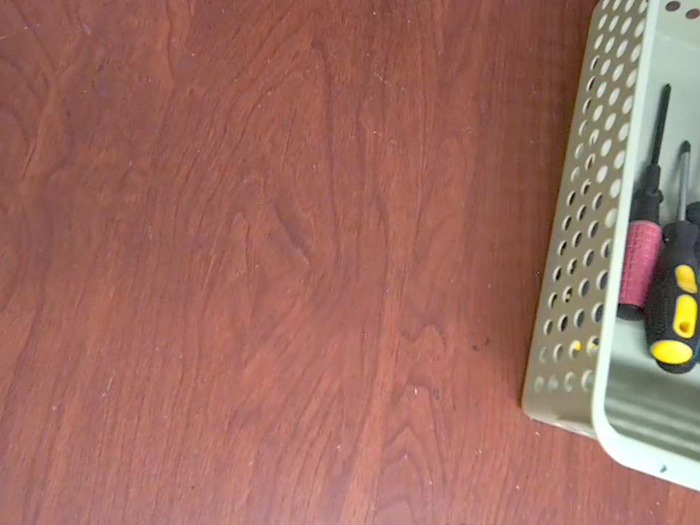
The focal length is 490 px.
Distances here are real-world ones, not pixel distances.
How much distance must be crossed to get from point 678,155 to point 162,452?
366 millimetres

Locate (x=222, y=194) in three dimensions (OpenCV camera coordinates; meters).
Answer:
(-0.074, -0.037, 0.286)

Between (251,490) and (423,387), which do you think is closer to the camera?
(251,490)

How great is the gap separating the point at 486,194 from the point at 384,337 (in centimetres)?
10.7

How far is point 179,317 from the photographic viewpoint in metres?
0.27

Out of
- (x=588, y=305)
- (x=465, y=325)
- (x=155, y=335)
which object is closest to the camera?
(x=588, y=305)

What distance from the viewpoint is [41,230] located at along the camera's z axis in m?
0.27

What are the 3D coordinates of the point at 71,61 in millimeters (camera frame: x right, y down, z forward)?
(-165, -112, 292)

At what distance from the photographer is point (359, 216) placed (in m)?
0.29

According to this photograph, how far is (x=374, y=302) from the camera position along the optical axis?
0.28 meters

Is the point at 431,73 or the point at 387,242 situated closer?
the point at 387,242

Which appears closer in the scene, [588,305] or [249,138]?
[588,305]

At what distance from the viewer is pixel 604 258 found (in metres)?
0.23

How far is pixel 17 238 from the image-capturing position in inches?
10.48

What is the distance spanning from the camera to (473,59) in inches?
12.96

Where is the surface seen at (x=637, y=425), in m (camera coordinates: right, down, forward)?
(0.170, 0.090, 0.287)

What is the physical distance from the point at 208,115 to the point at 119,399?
15.9cm

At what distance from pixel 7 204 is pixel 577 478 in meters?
0.35

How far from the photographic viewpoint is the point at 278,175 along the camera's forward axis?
0.29 metres

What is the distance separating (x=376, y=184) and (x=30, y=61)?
0.21 m

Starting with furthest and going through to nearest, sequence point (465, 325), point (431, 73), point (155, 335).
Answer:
point (431, 73) > point (465, 325) > point (155, 335)

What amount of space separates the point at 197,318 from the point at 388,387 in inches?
4.40

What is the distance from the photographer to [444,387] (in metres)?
0.28
